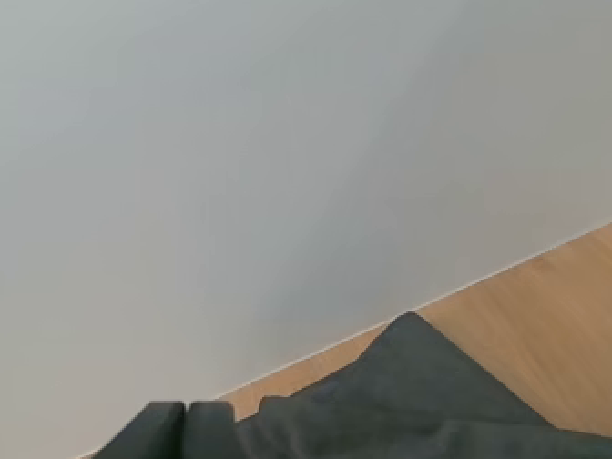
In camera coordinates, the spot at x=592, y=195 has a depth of 22.8 inches.
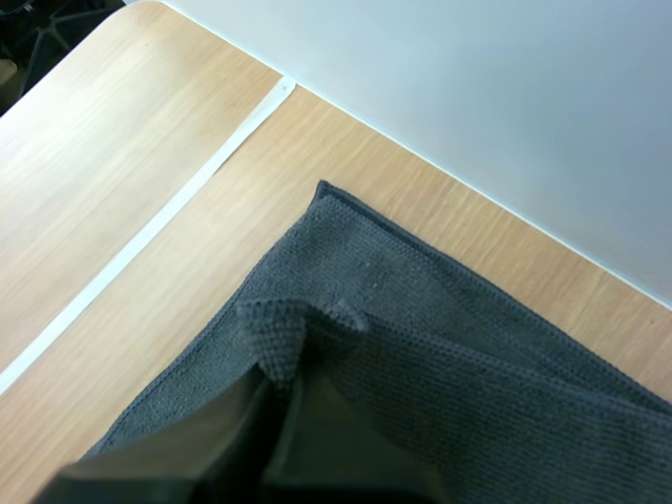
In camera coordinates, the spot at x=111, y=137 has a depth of 11.6 inches.
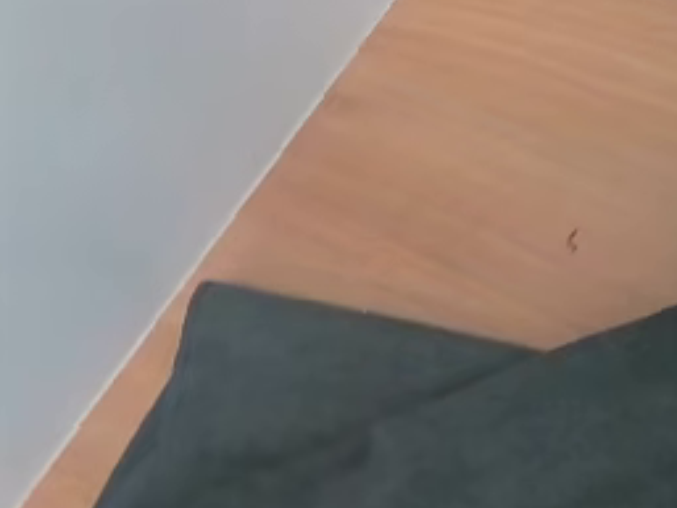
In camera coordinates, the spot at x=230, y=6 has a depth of 17.3 inches.
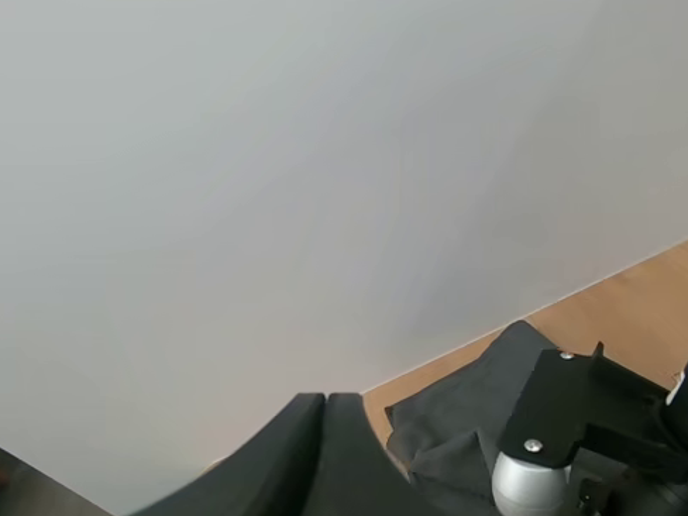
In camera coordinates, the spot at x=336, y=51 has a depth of 16.5 inches.
